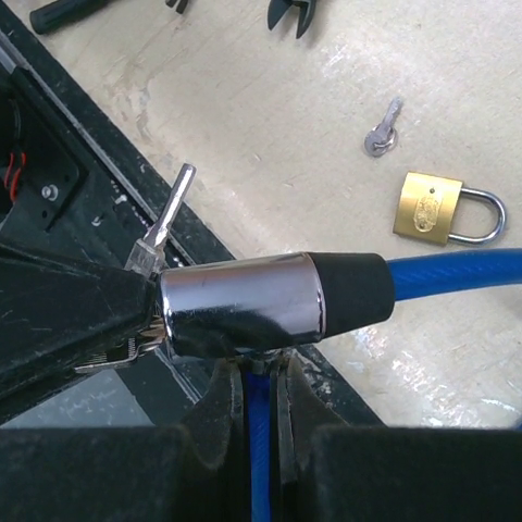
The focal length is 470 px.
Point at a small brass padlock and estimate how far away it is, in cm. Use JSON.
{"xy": [432, 193], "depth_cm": 26.2}
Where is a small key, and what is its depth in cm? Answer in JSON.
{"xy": [381, 136], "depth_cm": 27.9}
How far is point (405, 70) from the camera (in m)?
0.275
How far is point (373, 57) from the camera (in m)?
0.282
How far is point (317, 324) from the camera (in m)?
0.115
